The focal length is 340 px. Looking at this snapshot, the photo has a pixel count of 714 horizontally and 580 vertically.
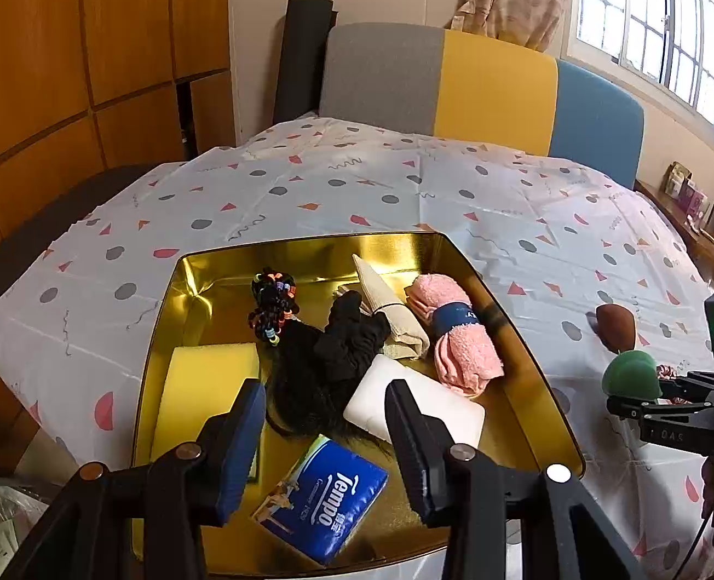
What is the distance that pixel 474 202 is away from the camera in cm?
56.1

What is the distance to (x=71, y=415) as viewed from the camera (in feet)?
0.66

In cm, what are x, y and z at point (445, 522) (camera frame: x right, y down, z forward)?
(2.3, 5.6, 6.5)

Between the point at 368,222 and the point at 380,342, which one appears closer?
the point at 380,342

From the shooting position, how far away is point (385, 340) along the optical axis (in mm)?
260

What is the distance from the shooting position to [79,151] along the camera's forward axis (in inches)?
23.65

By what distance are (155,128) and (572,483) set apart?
4.043 ft

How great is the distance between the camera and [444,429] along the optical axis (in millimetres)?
89

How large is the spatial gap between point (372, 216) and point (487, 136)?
2.321ft

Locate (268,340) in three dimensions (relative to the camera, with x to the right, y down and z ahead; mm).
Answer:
(-71, 41, 263)

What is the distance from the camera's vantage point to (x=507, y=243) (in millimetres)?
458

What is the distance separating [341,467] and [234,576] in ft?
0.30

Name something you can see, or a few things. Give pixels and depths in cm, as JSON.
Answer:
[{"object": "gold tray", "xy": [540, 397], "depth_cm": 21.3}, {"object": "beige cloth", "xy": [392, 309], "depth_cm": 27.5}, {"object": "pink towel roll", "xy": [464, 348], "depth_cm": 25.3}, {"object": "blue tissue pack", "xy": [327, 504], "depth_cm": 16.4}, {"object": "yellow sponge", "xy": [201, 397], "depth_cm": 20.8}]

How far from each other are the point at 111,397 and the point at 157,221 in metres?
0.31

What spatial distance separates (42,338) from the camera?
0.25 m

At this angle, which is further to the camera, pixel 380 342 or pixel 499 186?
pixel 499 186

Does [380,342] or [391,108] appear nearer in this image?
[380,342]

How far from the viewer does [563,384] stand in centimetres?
27.3
